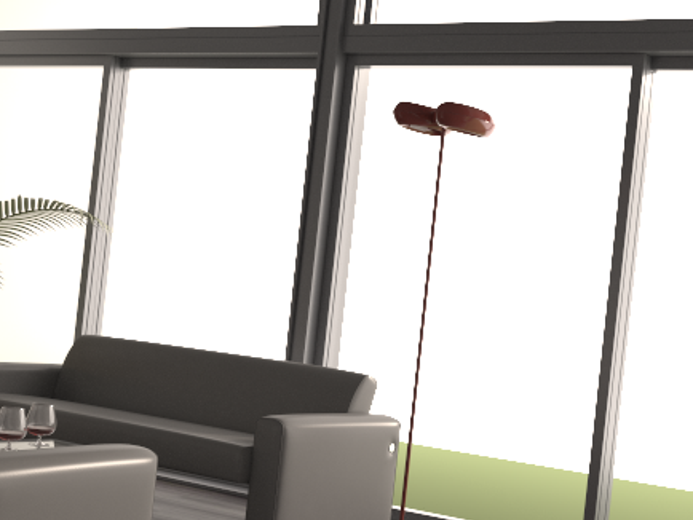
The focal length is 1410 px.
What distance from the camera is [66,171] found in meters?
9.96

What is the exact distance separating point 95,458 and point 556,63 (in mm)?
3176

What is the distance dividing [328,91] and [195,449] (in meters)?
2.07

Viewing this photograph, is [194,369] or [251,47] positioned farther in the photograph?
[251,47]

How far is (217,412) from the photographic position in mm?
6539

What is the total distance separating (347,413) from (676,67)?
2048mm

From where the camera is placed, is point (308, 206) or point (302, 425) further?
point (308, 206)

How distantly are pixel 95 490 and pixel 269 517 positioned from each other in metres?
1.71

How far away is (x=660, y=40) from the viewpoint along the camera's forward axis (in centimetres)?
593

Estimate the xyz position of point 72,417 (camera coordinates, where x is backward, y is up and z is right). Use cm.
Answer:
(-617, -68, -116)

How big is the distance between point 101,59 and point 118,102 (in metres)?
0.25

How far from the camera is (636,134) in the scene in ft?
19.8

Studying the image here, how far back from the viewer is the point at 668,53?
5.97 metres

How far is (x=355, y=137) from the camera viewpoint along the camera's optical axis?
23.0 ft

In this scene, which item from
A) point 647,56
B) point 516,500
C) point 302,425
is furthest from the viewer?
point 516,500

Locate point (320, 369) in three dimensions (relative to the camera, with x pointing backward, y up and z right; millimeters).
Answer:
(-6375, -492, -115)

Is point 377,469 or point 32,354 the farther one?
point 32,354

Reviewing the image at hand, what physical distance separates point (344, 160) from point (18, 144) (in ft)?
11.3

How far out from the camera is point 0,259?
377 inches

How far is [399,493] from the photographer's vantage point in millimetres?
7698

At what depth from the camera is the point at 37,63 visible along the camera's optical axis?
8314 mm

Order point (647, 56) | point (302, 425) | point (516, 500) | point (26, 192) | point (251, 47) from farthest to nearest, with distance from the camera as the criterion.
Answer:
point (26, 192) > point (516, 500) > point (251, 47) > point (647, 56) > point (302, 425)

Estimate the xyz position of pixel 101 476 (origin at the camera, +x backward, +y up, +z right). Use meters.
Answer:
(-3.97, -0.60, -0.67)
